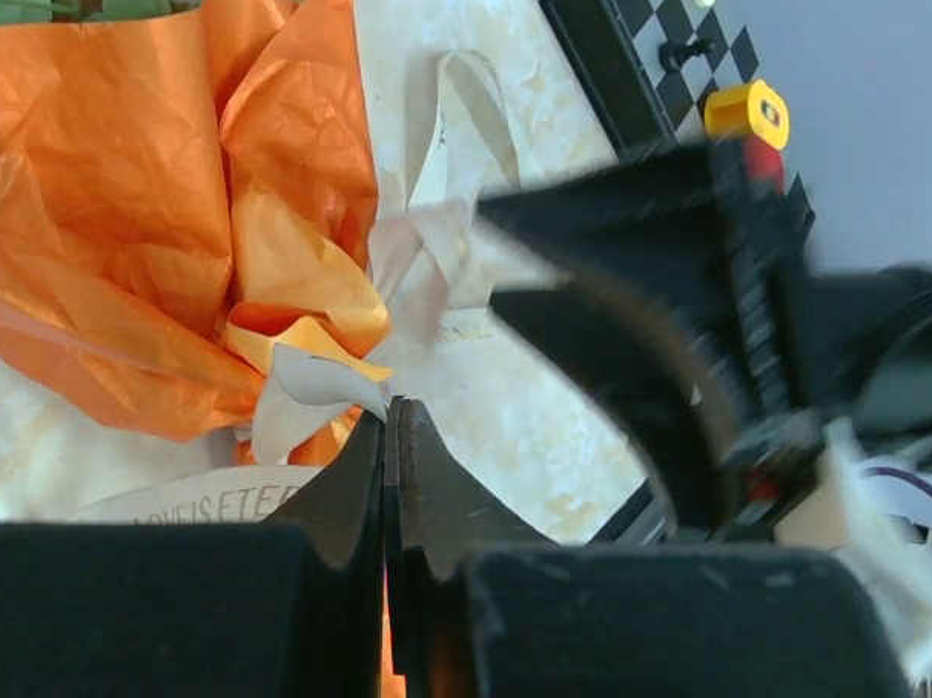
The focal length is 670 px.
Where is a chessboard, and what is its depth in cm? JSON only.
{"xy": [618, 3], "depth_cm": 40.7}
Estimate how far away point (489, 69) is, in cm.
39.2
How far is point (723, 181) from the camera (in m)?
0.192
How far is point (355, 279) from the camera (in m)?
0.232
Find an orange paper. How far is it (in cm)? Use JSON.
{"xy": [99, 180], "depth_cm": 20.7}
